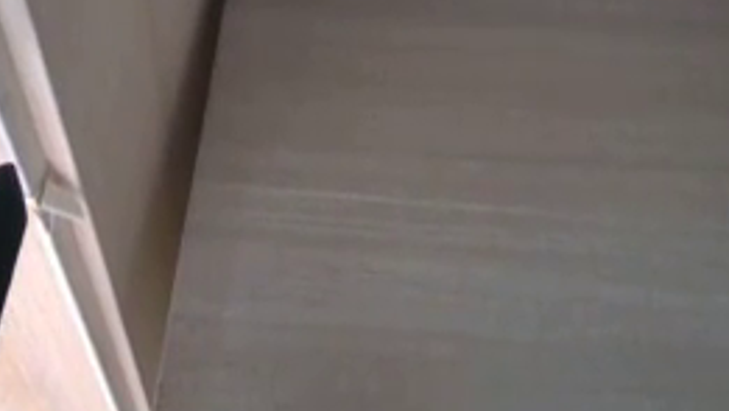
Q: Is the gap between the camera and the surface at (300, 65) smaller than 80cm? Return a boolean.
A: true
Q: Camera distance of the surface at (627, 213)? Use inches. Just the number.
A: 19.4
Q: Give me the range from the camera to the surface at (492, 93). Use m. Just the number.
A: 0.536
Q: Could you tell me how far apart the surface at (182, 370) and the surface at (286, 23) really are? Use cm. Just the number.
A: 23.1
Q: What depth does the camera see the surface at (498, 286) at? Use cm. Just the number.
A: 46.1
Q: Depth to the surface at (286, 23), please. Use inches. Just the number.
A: 21.8
